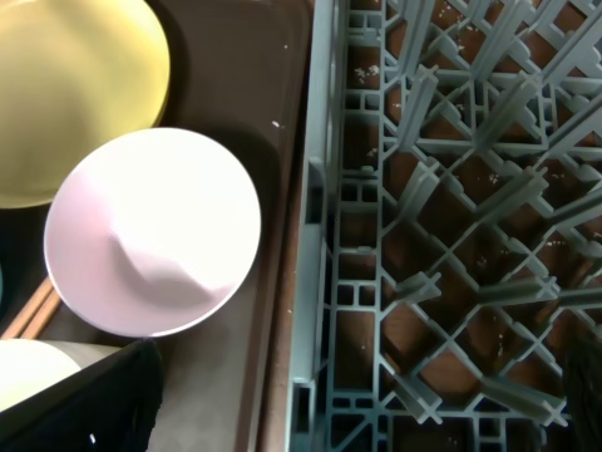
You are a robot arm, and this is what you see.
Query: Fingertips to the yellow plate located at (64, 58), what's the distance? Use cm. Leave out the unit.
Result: 33.4
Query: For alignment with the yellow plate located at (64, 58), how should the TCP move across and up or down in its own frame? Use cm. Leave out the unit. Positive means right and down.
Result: [-21.6, -5.9]
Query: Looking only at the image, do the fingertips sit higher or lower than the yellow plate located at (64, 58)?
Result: lower
